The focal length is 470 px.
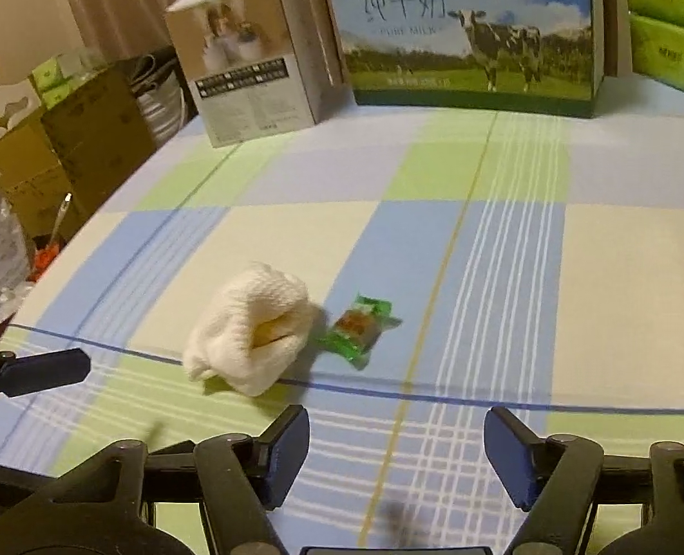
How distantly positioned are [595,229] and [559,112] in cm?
18.8

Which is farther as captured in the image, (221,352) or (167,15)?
(167,15)

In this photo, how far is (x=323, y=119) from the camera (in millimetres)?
553

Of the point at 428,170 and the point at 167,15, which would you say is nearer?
the point at 428,170

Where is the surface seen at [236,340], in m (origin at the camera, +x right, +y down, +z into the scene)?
(-0.054, 0.032, 0.242)

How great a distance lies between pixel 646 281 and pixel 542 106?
25.1cm

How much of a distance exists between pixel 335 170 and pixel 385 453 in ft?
0.953

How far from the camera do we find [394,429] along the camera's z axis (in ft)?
0.777

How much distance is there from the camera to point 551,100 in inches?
16.83

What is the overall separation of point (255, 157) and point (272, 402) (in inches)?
12.86

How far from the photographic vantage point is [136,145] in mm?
1299

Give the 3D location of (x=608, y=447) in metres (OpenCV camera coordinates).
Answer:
(0.125, 0.080, 0.193)

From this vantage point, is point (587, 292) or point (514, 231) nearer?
point (587, 292)

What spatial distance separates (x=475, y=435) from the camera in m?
0.222

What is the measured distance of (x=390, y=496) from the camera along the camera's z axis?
0.690ft

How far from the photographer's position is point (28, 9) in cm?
139.1

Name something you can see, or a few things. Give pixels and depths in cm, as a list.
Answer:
- crumpled white cloth [249,334]: 24.7 cm

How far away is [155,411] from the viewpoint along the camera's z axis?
288 millimetres
